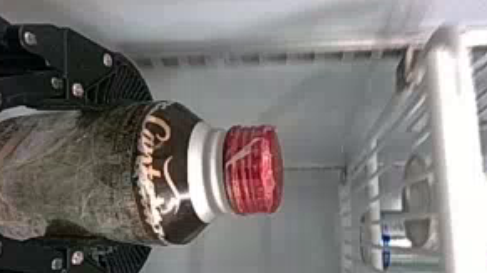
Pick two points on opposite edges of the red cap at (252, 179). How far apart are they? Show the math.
Actual size ≈ 3.2 cm
Opposite edges: (252, 126), (252, 213)
Size in pixels = 213 − 126 = 87 px
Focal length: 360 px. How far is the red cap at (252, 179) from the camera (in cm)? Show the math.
Depth = focal length × actual size ÷ size in pixels = 360 × 3.2 ÷ 87 = 13.2 cm
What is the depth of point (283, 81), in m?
0.213
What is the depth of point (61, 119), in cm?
14.1
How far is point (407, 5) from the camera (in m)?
0.150
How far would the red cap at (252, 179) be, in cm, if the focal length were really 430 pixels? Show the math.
Depth = focal length × actual size ÷ size in pixels = 430 × 3.2 ÷ 87 = 15.8 cm
